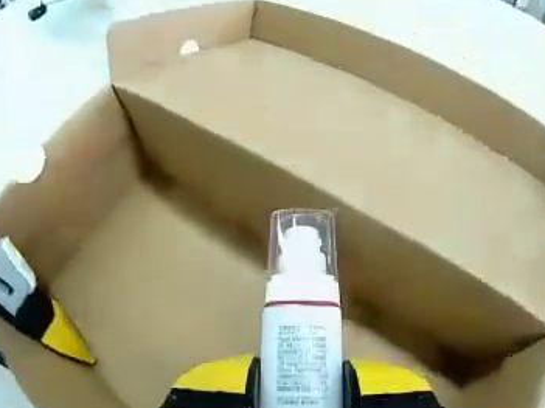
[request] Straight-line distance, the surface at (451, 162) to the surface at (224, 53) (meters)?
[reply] approx. 0.189 m
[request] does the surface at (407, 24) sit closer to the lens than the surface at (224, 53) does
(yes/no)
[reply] no
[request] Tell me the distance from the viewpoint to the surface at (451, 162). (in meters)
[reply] approx. 0.178 m
